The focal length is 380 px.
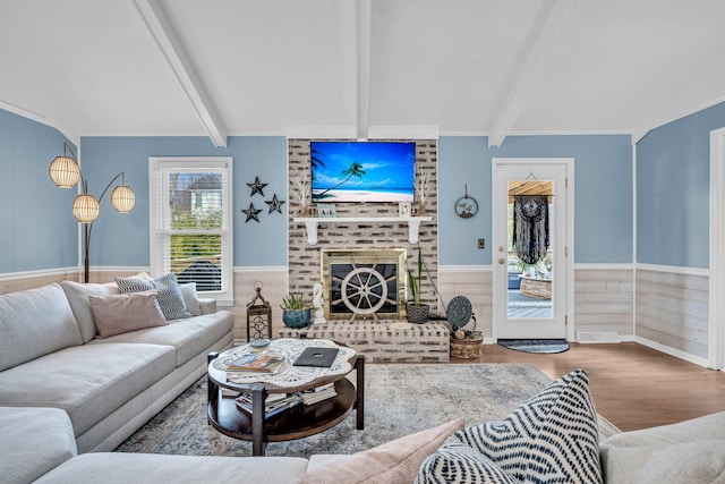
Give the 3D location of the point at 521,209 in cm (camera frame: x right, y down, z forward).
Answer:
(189, -39, 455)

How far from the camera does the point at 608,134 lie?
14.9ft

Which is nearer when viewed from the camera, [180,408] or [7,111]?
[180,408]

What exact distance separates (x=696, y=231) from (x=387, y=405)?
3.51 m

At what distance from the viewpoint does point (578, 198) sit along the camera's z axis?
454cm

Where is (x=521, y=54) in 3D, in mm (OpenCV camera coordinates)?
(1455, -1709, 3496)

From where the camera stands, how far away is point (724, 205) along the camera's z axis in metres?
3.56

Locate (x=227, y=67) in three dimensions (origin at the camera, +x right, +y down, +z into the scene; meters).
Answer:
(-1.27, -1.64, 3.59)

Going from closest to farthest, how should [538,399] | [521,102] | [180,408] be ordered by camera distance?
1. [538,399]
2. [180,408]
3. [521,102]

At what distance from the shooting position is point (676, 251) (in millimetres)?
3969

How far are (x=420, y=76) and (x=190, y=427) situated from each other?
351cm

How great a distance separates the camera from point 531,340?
4.52 metres

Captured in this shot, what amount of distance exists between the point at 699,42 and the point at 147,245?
583cm

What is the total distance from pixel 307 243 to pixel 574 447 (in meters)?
3.97

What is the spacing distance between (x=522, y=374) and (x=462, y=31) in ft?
9.95

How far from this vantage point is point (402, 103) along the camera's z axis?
4.09 meters

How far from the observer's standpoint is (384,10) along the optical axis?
10.0ft

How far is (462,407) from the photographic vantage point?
2.73 metres

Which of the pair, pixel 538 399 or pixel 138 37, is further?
pixel 138 37

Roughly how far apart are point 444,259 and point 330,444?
2752 millimetres

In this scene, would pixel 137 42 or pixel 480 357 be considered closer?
pixel 137 42

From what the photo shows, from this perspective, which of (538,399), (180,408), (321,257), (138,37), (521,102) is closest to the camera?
(538,399)

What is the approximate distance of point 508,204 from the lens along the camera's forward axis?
4.56 meters
